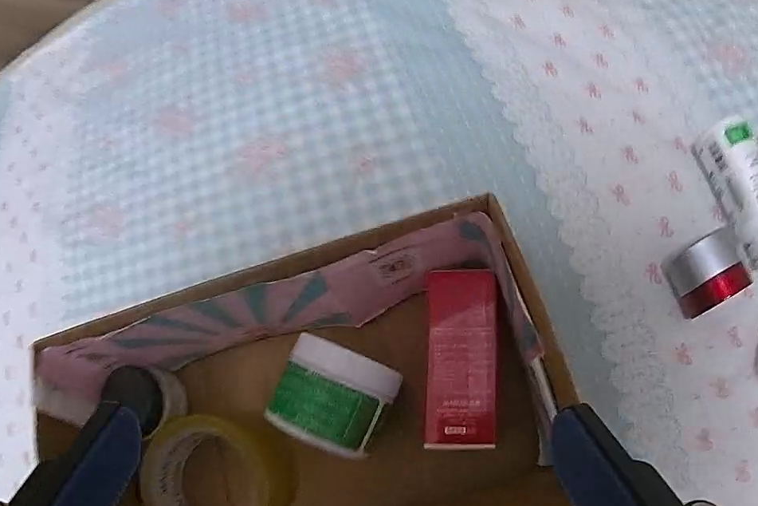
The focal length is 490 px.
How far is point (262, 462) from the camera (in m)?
0.28
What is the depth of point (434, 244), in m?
0.26
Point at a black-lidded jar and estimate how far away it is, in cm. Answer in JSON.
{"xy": [136, 390], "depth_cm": 30.4}
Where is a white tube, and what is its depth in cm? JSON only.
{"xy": [747, 195], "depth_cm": 24.0}
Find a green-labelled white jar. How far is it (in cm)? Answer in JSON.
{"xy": [331, 394], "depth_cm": 25.2}
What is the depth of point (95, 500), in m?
0.08
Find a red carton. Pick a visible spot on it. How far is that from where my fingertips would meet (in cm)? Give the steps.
Where the fingertips would meet: at (344, 398), depth ≈ 12.9 cm
Red carton: at (460, 357), depth ≈ 26.1 cm
Ahead = object depth − fingertip depth = 26.1 − 12.9 = 13.2 cm
Right of the fingertips ≈ 6.5 cm
Down from the fingertips ≈ 1.6 cm
Straight-line distance = √(ahead² + right² + down²) = √(13.2² + 6.5² + 1.6²) = 14.8 cm
